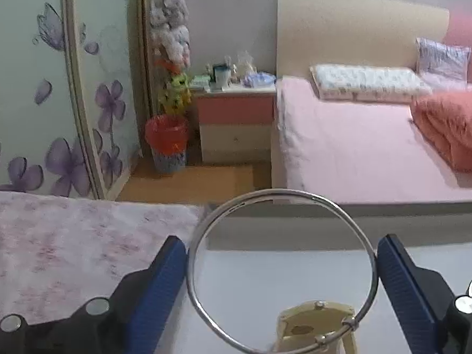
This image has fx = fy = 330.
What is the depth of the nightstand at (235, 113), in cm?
196.3
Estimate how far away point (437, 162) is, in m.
1.11
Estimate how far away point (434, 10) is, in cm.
186.9
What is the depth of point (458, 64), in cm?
191.2
